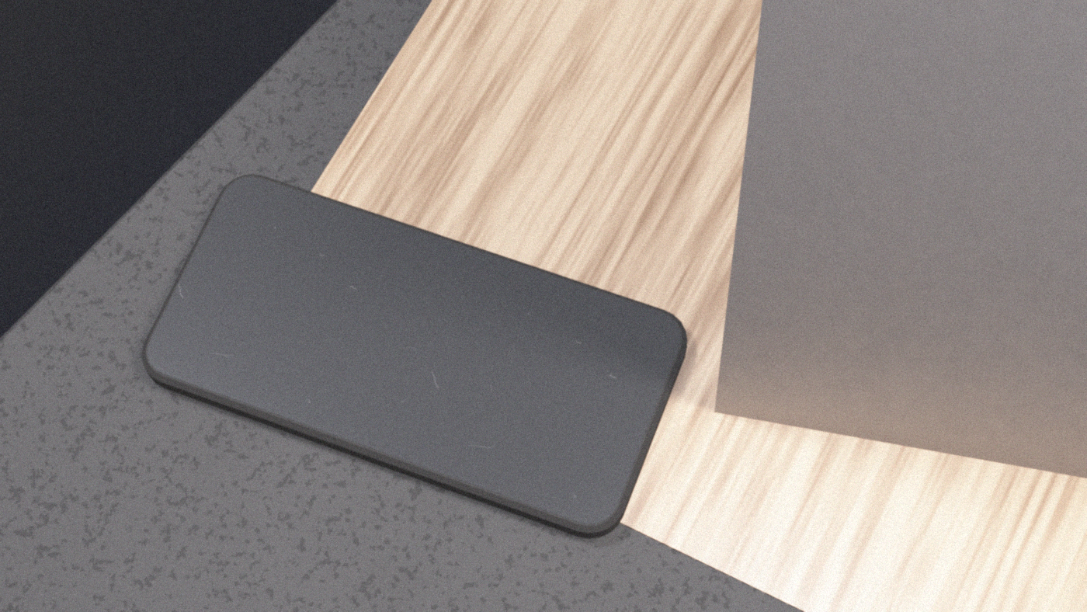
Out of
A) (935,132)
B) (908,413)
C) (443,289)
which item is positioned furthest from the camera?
(443,289)

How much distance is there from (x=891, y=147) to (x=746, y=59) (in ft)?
0.679

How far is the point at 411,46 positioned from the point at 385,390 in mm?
119

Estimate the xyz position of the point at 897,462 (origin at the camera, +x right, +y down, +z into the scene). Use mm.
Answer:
(99, 44, 564)

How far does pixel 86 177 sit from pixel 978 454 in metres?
0.854

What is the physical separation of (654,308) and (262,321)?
0.113 metres

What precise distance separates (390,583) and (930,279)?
179 millimetres

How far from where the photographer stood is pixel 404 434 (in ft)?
1.850

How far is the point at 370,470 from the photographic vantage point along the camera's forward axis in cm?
57.0

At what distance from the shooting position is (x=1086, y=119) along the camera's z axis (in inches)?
15.49

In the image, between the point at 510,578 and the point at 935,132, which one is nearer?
the point at 935,132

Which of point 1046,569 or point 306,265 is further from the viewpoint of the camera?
point 306,265

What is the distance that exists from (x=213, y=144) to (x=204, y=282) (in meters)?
0.052

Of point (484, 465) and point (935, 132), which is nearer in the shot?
point (935, 132)

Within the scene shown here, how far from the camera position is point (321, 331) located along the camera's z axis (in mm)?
578

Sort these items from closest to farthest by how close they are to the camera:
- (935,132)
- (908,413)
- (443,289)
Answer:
(935,132), (908,413), (443,289)

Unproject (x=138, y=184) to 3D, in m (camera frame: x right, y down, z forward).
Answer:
(-0.274, -0.082, 1.355)

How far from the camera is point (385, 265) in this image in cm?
58.6

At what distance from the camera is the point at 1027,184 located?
421 millimetres

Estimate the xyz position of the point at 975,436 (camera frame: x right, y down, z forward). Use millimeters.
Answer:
(118, 36, 549)

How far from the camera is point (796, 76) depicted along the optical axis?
1.315 ft

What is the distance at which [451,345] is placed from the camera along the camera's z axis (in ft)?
1.886

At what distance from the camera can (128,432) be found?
57.7 cm
